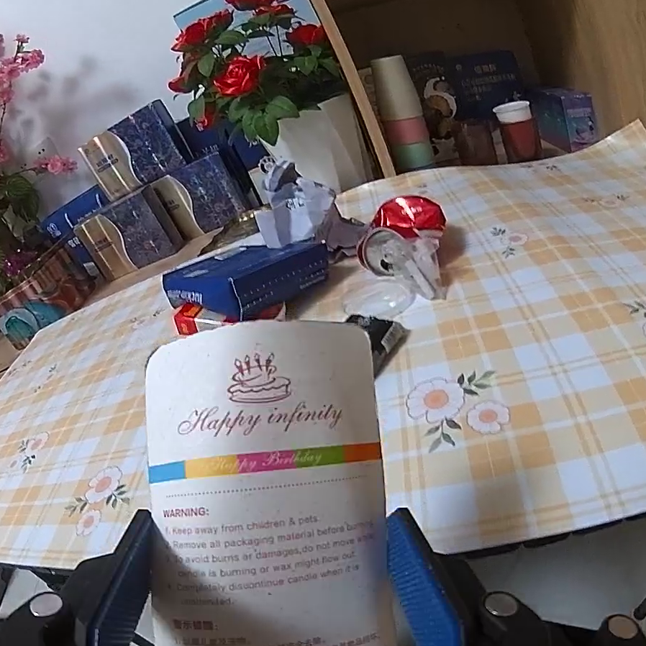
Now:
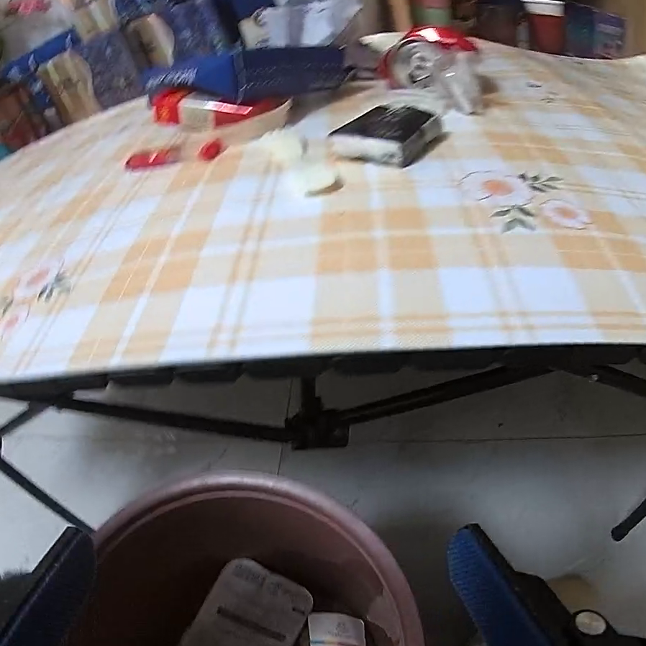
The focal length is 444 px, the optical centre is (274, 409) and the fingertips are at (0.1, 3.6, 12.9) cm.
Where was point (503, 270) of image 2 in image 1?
[421, 492]
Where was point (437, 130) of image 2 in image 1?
[396, 337]
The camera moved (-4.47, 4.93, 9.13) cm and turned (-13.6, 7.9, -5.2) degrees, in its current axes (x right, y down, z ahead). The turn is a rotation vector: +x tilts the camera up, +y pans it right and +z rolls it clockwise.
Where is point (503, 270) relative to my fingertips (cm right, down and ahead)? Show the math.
Same point in image 1: (421, 492)
Lens distortion: too large to triangulate
Depth ≈ 15.1 cm
Right of the camera ≈ 9.0 cm
Down from the camera ≈ -5.4 cm
Offset = (right, down, depth) − fingertips = (9.0, -5.4, 15.1) − (0.1, 3.6, 12.9) = (8.9, -9.0, 2.2) cm
Between the fingers? no
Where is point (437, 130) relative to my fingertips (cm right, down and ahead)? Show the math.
Same point in image 1: (396, 337)
Lens distortion: too large to triangulate
Depth ≈ 22.2 cm
Right of the camera ≈ 10.1 cm
Down from the camera ≈ -17.3 cm
Offset = (right, down, depth) − fingertips = (10.1, -17.3, 22.2) − (0.1, 3.6, 12.9) = (10.0, -20.9, 9.3) cm
Between the fingers? no
